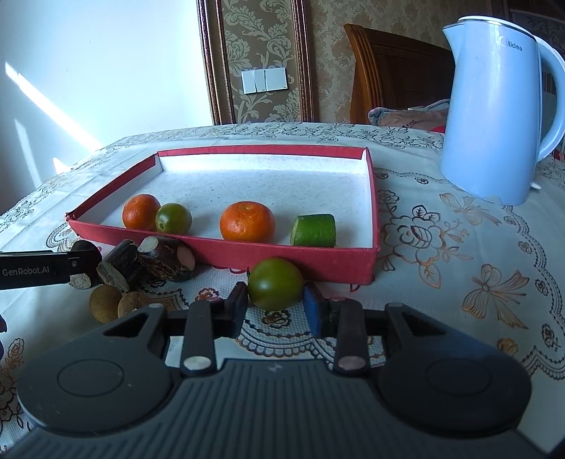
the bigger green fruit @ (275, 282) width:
0.030 m
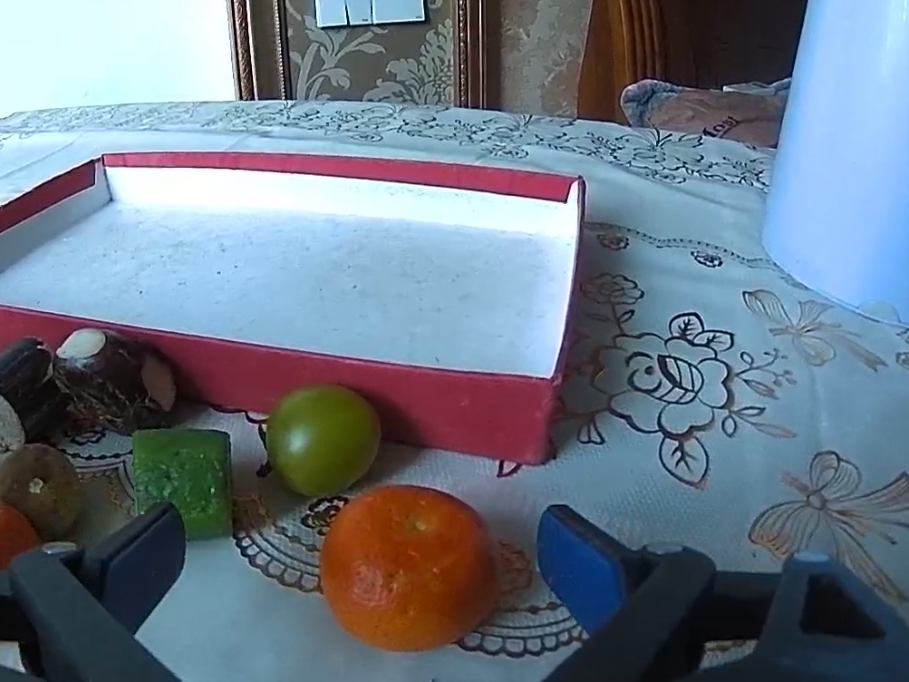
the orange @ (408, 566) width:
0.042 m
